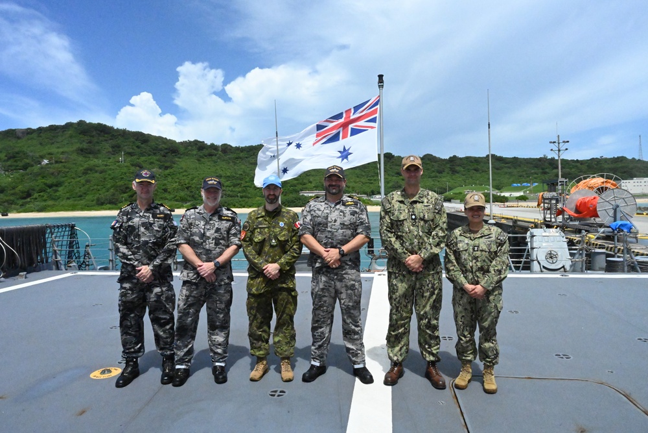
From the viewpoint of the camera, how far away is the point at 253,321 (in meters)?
2.81

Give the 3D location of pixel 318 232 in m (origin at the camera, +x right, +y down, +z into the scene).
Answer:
(-0.04, 0.12, 2.76)

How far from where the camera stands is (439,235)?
2.63 metres

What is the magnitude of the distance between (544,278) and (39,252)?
29.2 feet

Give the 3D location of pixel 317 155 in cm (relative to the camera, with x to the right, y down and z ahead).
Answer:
(-17, -152, 912)

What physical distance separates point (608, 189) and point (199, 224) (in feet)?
57.4

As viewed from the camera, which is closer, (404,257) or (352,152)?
(404,257)

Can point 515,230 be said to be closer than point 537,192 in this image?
Yes

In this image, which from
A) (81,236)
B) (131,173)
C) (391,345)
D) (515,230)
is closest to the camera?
(391,345)

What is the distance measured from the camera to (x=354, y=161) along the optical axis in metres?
8.52

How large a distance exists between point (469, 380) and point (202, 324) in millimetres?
2761

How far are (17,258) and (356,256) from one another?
21.4 feet

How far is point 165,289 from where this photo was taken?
110 inches

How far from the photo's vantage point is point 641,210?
27703 mm

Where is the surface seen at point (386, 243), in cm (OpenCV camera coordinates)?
(46, 19, 267)

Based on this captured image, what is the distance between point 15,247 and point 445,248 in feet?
23.7

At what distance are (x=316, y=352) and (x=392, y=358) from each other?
0.57 metres

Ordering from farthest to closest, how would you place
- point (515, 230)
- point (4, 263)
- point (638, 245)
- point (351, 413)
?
point (515, 230), point (638, 245), point (4, 263), point (351, 413)

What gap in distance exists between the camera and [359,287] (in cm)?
276

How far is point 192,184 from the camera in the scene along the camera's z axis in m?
63.8

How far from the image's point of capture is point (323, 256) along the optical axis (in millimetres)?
2670

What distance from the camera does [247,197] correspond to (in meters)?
58.0

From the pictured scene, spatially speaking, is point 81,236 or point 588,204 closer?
point 588,204
